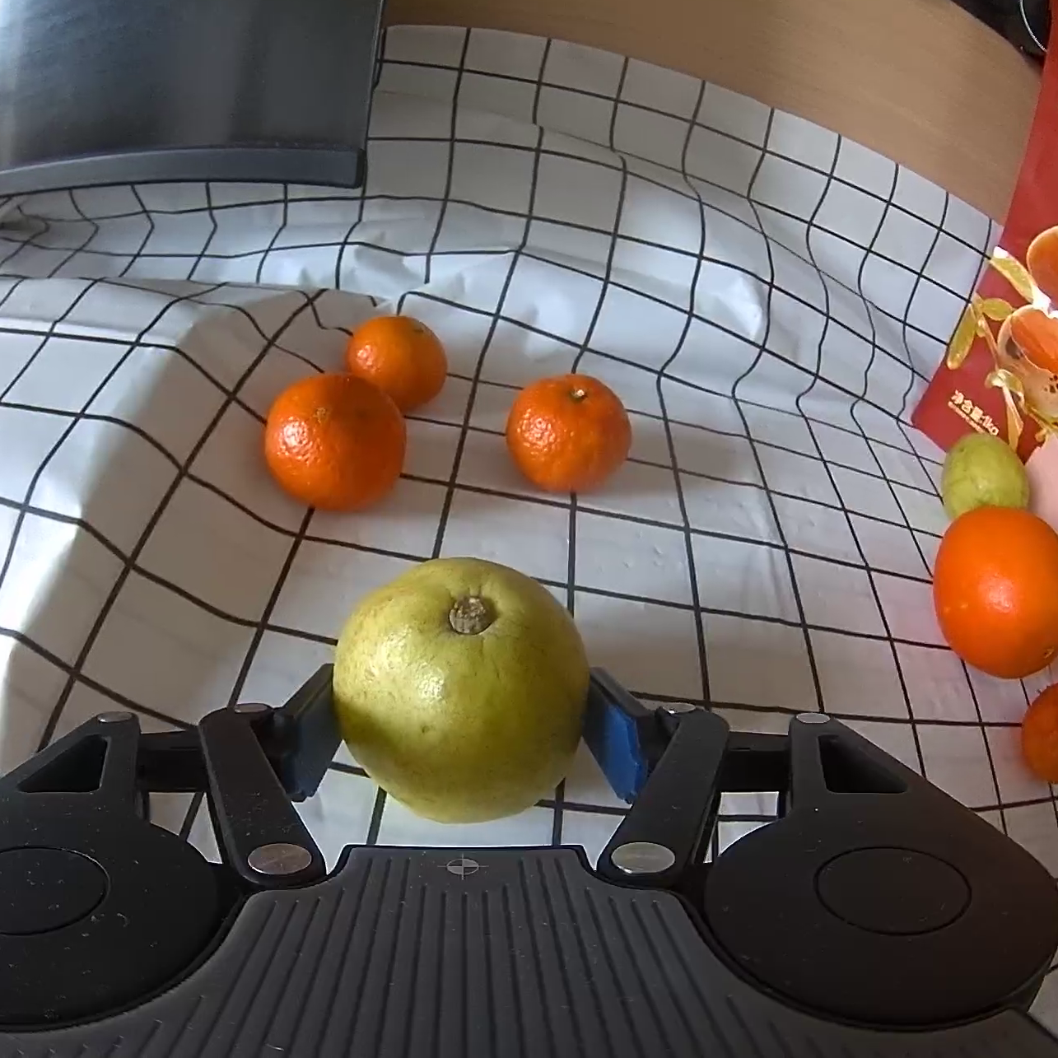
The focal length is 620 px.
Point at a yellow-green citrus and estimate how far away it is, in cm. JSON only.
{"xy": [459, 687], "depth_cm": 10.6}
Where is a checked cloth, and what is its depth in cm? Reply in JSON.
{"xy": [47, 482], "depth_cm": 16.2}
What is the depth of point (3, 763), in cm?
11.9
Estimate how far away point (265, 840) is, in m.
0.063
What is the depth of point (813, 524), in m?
0.247
